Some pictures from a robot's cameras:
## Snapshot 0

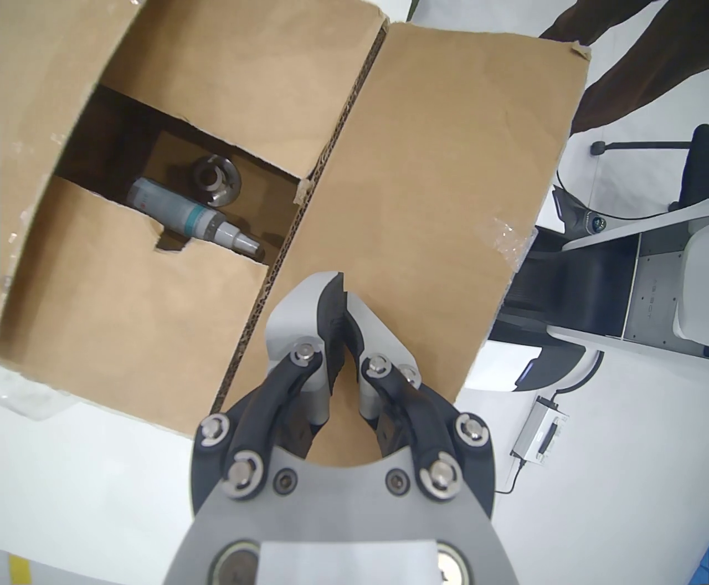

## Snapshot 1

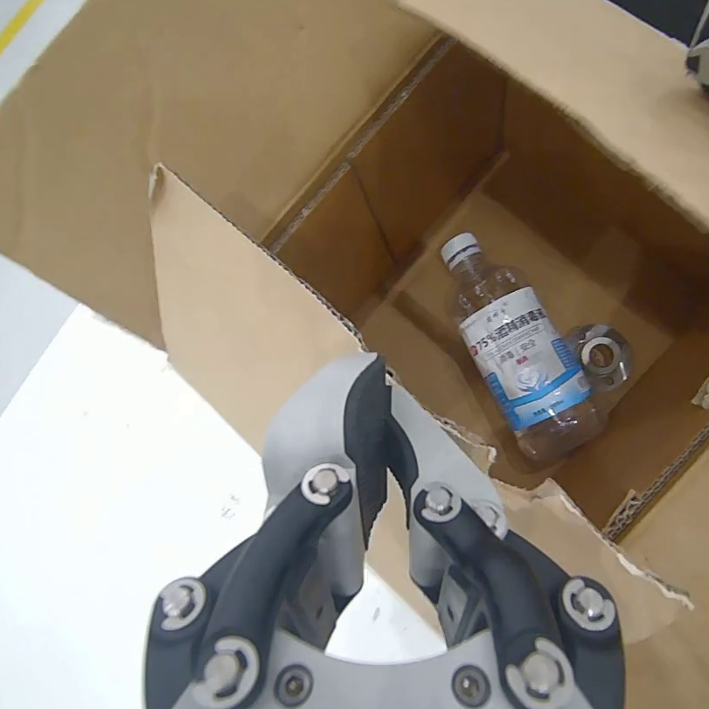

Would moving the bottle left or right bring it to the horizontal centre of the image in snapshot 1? left
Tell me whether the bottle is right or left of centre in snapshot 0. left
